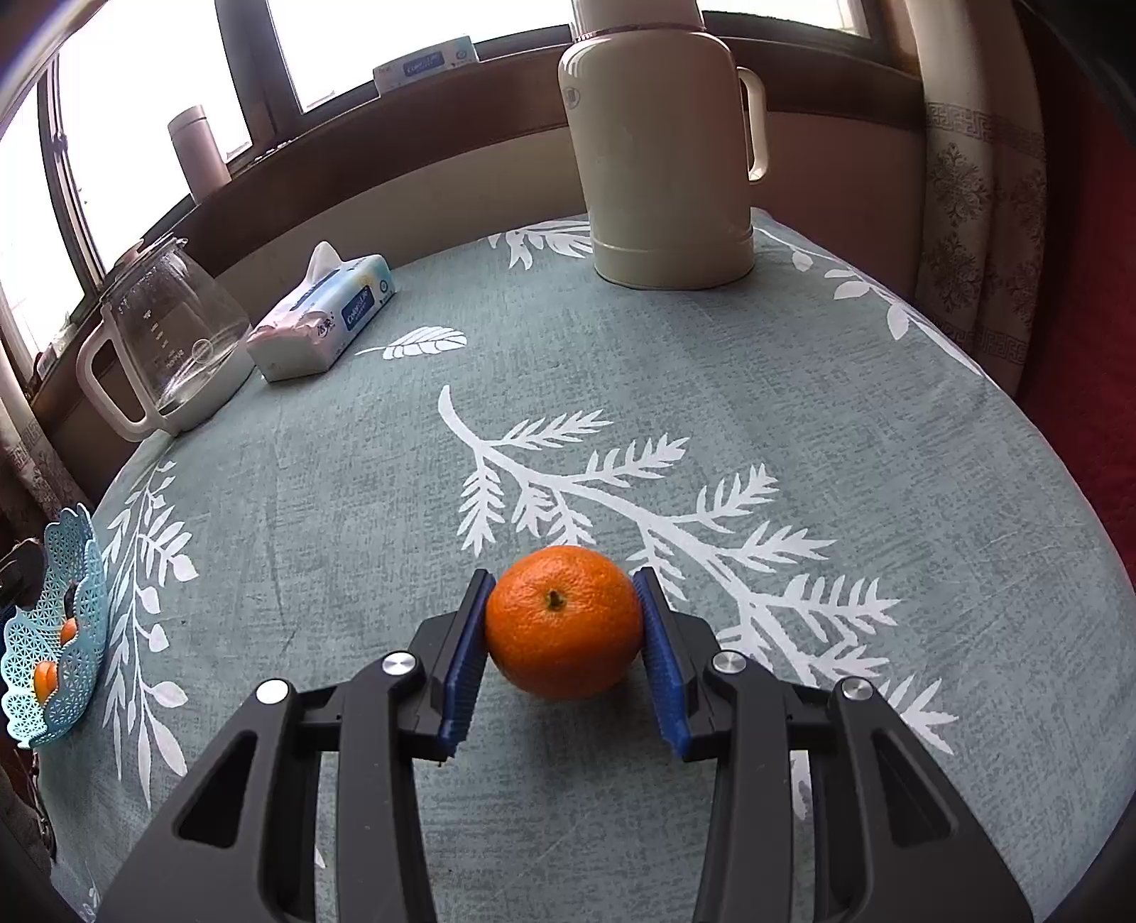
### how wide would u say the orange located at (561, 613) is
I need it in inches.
1.4 in

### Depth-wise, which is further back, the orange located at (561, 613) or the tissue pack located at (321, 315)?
The tissue pack

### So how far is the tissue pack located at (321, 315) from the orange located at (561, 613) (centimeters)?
31.2 cm

